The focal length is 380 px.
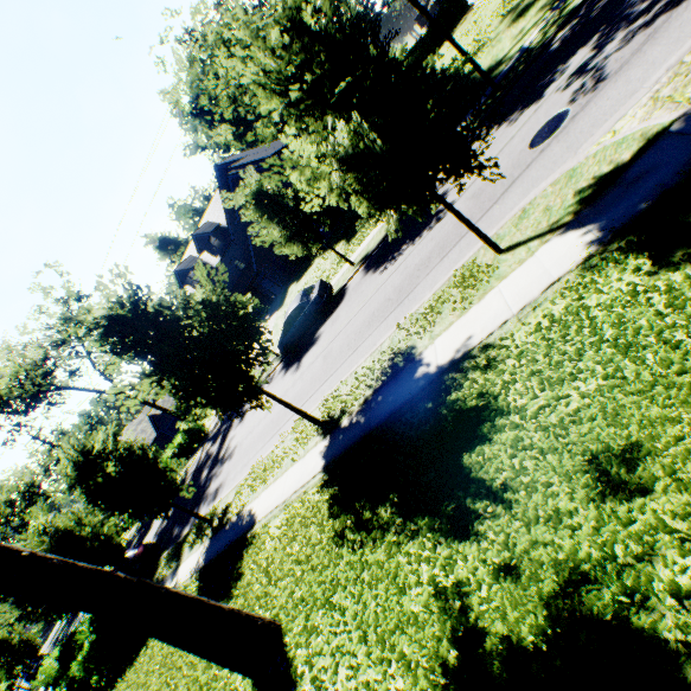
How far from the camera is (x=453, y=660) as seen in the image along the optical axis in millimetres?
3616

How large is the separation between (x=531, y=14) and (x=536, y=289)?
19277 mm

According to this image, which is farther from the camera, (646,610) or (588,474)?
(588,474)

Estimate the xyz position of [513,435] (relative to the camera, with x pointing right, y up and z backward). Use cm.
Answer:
(216, -115, -488)

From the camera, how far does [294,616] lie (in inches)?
257

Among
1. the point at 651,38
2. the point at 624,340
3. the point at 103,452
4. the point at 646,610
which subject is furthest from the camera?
the point at 103,452

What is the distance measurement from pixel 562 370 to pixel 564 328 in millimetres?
740

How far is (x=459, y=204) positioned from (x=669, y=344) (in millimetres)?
9657

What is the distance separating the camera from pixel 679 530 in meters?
2.73

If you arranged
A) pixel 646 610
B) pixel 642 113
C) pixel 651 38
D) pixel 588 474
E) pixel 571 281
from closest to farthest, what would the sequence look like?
pixel 646 610, pixel 588 474, pixel 571 281, pixel 642 113, pixel 651 38

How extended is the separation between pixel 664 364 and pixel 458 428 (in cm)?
288

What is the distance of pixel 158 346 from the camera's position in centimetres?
943

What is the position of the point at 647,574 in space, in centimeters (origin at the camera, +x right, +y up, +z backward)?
(218, -165, -275)

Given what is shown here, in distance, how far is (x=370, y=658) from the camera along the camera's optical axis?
450 cm

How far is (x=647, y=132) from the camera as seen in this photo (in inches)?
247

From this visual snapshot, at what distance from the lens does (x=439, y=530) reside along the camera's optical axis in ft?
16.1

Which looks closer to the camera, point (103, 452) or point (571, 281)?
point (571, 281)

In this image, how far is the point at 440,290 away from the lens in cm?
959

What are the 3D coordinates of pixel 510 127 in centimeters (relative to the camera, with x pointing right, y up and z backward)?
(529, 701, -1219)

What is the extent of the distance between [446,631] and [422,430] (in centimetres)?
326

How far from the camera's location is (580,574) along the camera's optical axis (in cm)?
312

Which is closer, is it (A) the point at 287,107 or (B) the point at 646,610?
(B) the point at 646,610

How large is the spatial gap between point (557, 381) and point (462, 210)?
8.30 meters
